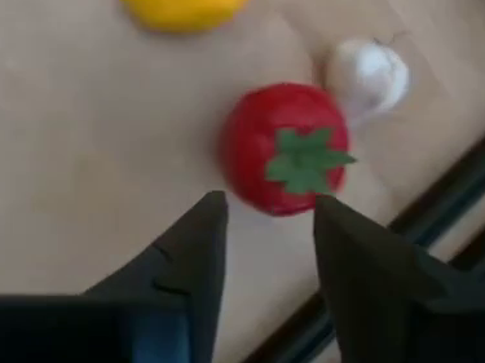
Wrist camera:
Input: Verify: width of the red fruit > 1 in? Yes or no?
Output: yes
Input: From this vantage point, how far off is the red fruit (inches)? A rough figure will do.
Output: 7
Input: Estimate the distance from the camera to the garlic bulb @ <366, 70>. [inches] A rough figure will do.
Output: 9
